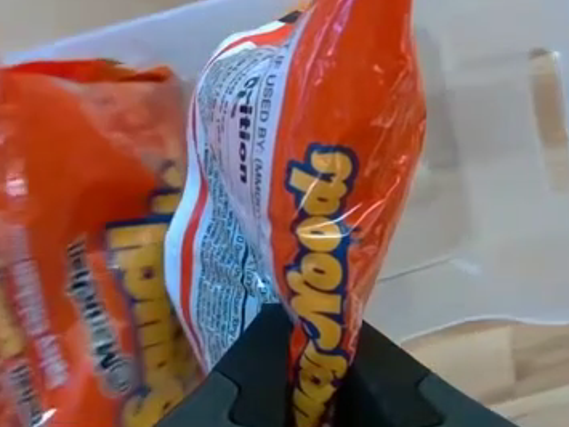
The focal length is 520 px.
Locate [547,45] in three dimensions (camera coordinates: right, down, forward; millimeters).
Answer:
(126, -80, 258)

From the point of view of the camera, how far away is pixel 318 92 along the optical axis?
0.238 feet

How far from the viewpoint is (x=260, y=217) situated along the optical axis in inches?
3.25

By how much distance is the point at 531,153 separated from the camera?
0.264m

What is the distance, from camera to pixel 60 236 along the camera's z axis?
0.461 feet

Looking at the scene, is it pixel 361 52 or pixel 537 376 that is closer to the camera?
pixel 361 52

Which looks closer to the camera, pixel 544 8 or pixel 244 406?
pixel 244 406

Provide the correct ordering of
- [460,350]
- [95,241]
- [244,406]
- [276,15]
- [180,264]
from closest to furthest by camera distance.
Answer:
[244,406]
[180,264]
[95,241]
[276,15]
[460,350]

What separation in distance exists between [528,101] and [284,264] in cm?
22.6

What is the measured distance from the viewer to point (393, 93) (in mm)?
73

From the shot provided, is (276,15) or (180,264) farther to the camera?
(276,15)

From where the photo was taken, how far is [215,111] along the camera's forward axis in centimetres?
9.5

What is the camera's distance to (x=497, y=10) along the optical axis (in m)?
0.252

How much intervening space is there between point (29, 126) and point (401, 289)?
0.191 m

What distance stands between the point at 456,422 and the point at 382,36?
5.0 cm

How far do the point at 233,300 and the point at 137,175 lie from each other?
6.4cm

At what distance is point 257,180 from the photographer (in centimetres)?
8.3

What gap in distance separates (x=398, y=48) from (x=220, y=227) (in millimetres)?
52

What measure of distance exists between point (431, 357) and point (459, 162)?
10.1 cm

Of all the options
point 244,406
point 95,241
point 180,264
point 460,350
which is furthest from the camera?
point 460,350

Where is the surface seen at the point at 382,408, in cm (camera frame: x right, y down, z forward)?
(1.2, 2.5, 6.4)

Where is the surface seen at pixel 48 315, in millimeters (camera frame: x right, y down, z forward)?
(-66, 29, 142)

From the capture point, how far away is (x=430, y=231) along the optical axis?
10.34 inches
